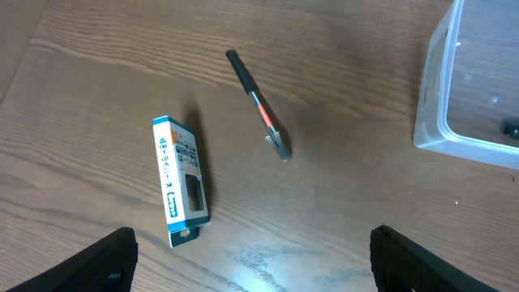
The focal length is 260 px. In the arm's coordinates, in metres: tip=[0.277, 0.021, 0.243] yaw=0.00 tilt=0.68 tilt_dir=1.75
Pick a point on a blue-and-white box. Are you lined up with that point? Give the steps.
Blue-and-white box: at (175, 144)
Spot straight below the gripper: (287, 214)
Offset right in the image ≈ -0.127 m
Offset up in the image ≈ 0.079 m
Image right, in the arm's axes = (cos(yaw), sin(yaw)) = (cos(0.00), sin(0.00)) = (1.000, 0.000)
Image up, in the arm's axes = (-sin(yaw), cos(yaw)) = (0.000, 1.000)
Move = offset right × image right + offset up × image up = -0.127 × (1.000, 0.000) + 0.079 × (0.000, 1.000) = (-0.127, 0.079) m
Goal = tip + move = (0.277, 0.021) + (-0.127, 0.079) = (0.150, 0.100) m
Distance to move = √((-0.127)² + 0.079²) = 0.150 m
Lined up (within 0.02 m)? 0.150 ≥ 0.02, so no
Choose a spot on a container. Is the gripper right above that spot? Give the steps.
Container: at (467, 113)
Spot straight below the gripper: (287, 214)
Offset right in the image ≈ 0.231 m
Offset up in the image ≈ 0.127 m
Image right, in the arm's axes = (cos(yaw), sin(yaw)) = (cos(0.00), sin(0.00)) = (1.000, 0.000)
Image up, in the arm's axes = (-sin(yaw), cos(yaw)) = (0.000, 1.000)
Move = offset right × image right + offset up × image up = 0.231 × (1.000, 0.000) + 0.127 × (0.000, 1.000) = (0.231, 0.127) m
Goal = tip + move = (0.277, 0.021) + (0.231, 0.127) = (0.508, 0.148) m
Distance to move = √(0.231² + 0.127²) = 0.264 m
Lined up (within 0.02 m)? 0.264 ≥ 0.02, so no
